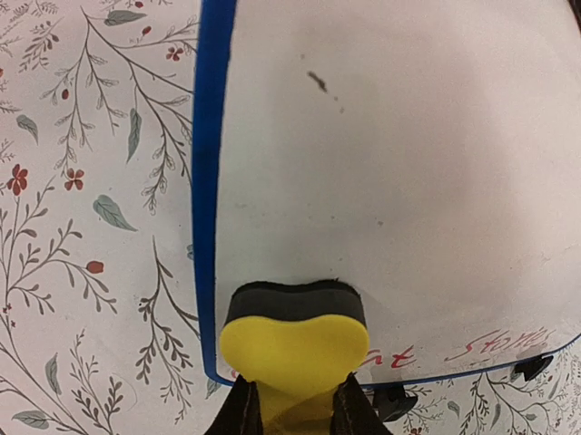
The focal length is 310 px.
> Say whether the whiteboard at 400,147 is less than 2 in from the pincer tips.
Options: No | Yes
No
